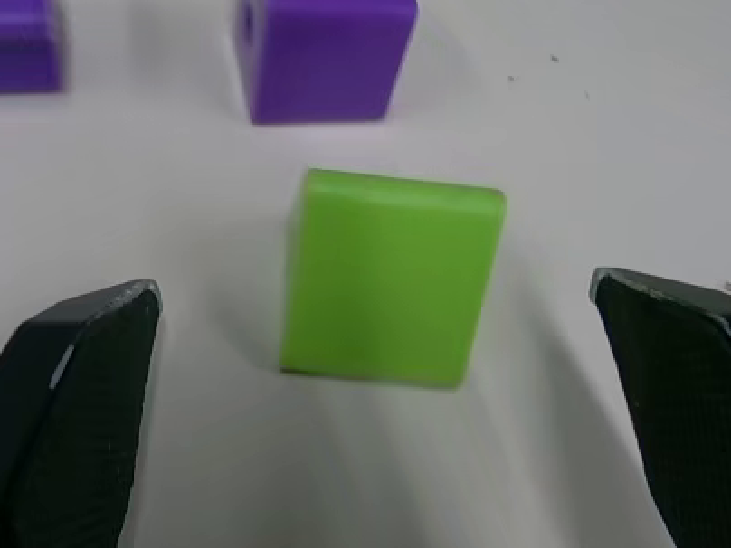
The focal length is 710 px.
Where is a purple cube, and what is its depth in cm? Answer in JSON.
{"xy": [326, 15], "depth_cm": 15.0}
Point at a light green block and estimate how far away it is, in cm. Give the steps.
Location: (389, 263)
Edge pixels: (289, 268), (485, 290)
Apparent span = sqrt((485 - 289)^2 + (290 - 268)^2) = 197 px
Actual span ≈ 3.2 cm
Distance from the camera = focal length * actual span / apparent span = 710 * 3.2 / 197 = 11.5 cm
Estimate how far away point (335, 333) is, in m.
0.12
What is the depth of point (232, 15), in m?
0.19
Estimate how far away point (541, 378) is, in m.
0.13
